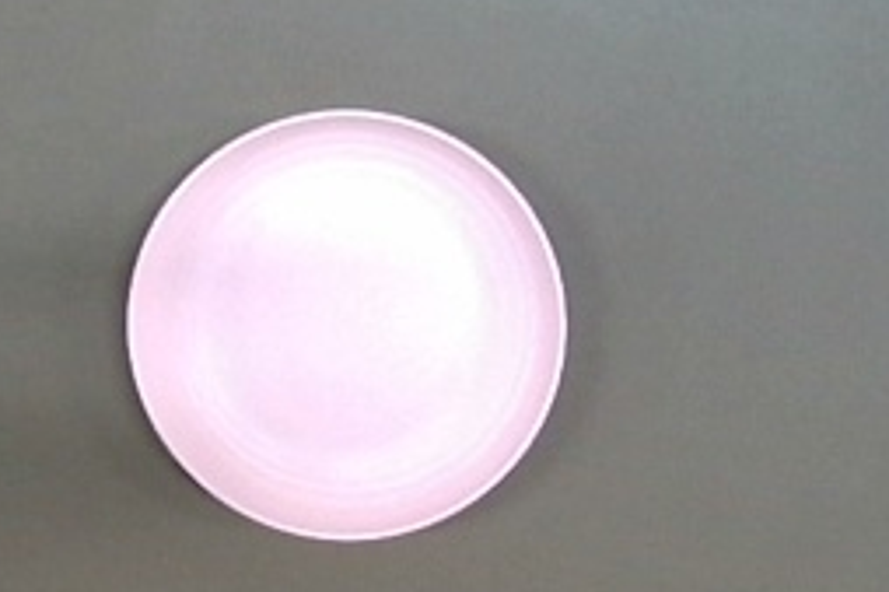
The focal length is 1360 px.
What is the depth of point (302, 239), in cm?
62.1
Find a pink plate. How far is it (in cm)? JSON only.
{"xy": [348, 317], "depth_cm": 62.6}
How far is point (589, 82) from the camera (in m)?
0.613
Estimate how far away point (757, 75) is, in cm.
61.0
